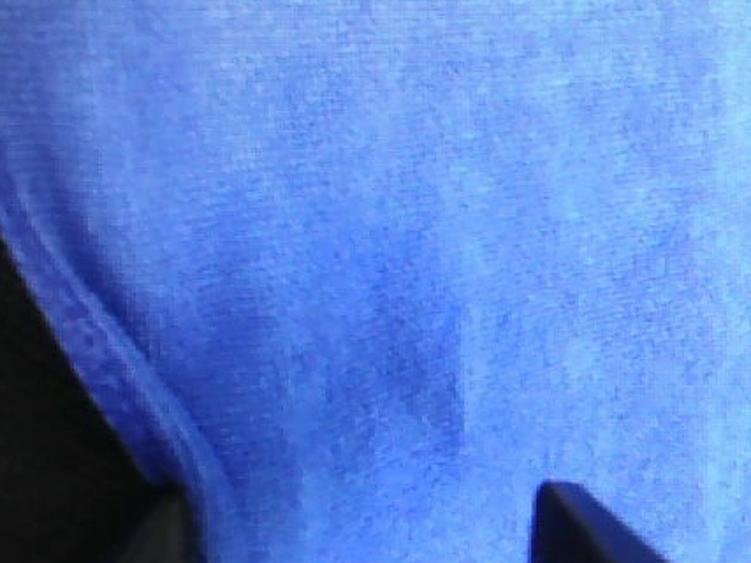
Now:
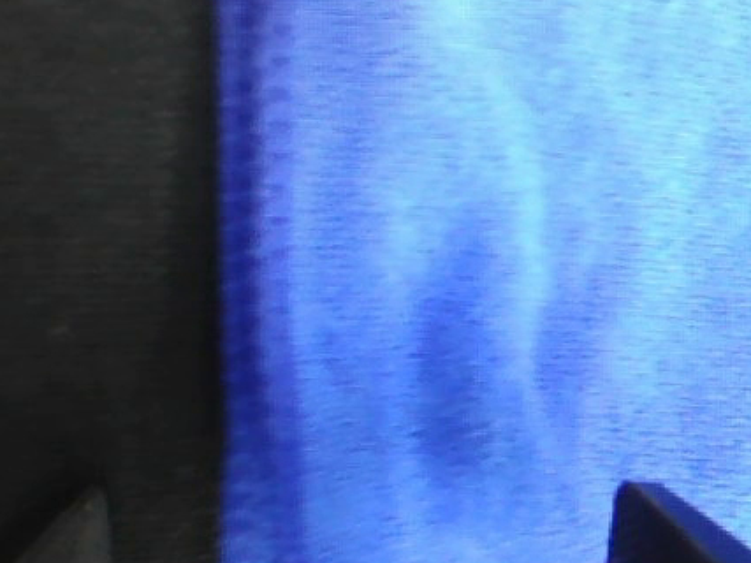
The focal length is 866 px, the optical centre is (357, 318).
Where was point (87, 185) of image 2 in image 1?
out of view
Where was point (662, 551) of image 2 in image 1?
on the gripper
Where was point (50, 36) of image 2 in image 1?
out of view
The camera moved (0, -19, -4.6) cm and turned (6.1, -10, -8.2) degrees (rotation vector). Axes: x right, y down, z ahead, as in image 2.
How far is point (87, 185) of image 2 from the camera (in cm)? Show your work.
Same point in image 1: out of view, so can't triangulate
Estimated depth ≈ 10.7 cm
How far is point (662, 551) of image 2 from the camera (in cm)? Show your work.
Same point in image 1: it moves with the camera, so can't triangulate
Estimated depth ≈ 10.3 cm
